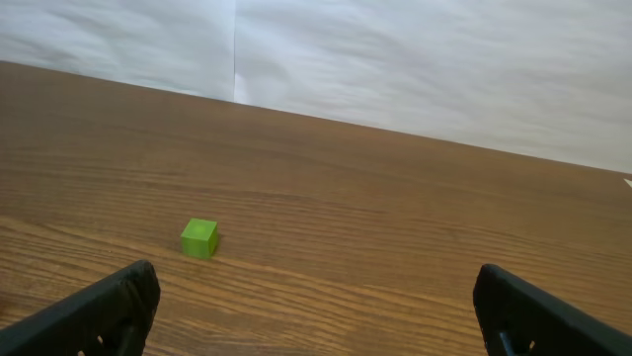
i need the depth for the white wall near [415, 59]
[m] Close to 0.561 metres.
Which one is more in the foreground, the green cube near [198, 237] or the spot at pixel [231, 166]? the green cube near [198, 237]
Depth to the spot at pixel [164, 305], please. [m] The spot at pixel [164, 305] sits about 0.265 metres away.
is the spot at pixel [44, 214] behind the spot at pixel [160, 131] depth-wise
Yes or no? no
